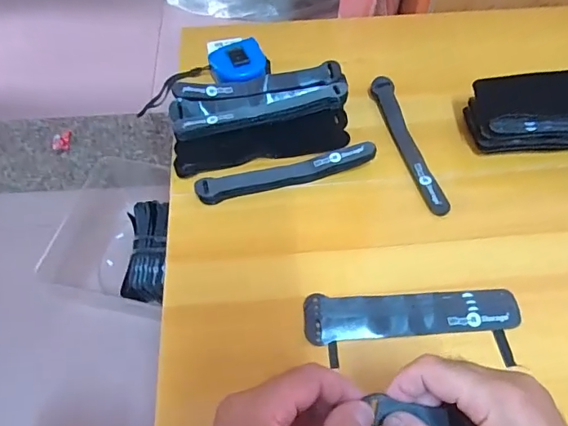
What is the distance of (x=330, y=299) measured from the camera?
1.477 feet

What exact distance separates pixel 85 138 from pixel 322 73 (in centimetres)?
86.5

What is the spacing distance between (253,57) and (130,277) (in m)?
0.531

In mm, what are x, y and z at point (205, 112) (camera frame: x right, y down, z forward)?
(-92, -118, 550)

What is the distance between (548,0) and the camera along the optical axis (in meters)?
0.748

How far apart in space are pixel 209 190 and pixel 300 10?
118.5 cm

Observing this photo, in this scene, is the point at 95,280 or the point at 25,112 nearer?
the point at 95,280

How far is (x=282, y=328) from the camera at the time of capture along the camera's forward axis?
0.437 meters

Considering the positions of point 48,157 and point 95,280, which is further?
point 48,157

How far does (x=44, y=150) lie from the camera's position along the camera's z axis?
1.215 metres

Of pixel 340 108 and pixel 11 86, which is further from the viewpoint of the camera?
pixel 11 86

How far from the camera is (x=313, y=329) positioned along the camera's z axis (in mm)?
431

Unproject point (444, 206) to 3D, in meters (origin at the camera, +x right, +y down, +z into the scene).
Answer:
(0.171, -0.007, 0.492)

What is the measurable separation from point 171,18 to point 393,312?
1371 millimetres

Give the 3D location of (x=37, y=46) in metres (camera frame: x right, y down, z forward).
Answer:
(-1.093, -0.743, 2.110)

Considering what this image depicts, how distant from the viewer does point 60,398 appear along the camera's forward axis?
0.972m

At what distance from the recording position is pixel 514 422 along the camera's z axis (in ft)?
0.777

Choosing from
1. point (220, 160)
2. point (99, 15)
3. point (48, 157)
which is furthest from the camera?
point (99, 15)

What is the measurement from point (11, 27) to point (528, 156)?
2.189 meters

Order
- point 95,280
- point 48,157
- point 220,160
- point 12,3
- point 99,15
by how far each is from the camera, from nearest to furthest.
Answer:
point 220,160
point 95,280
point 48,157
point 12,3
point 99,15

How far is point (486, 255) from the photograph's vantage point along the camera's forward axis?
46.0cm

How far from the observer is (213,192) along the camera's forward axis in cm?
50.3

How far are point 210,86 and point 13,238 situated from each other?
82.5 centimetres
